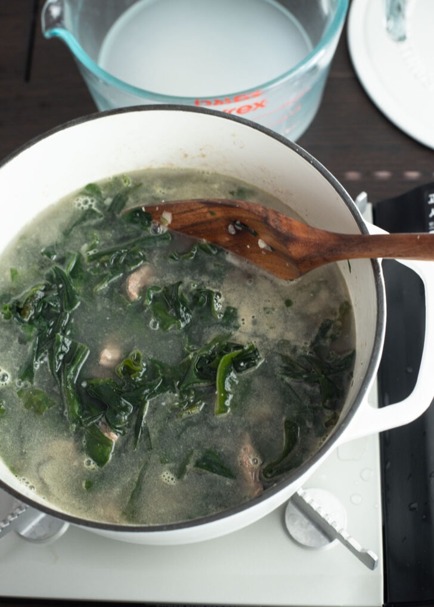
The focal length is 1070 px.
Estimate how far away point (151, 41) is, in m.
0.789
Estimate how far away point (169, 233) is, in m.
0.717
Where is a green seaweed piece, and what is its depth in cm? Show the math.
Position in the image: (285, 453)
Endpoints: (269, 481), (296, 423)
Apparent span = √((296 − 269)² + (481 − 423)²) = 64 px
Actual span ≈ 3.8 cm
Depth = focal length × actual span / apparent span = 1070 × 3.8 / 64 = 63.5 cm
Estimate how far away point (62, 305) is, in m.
0.691
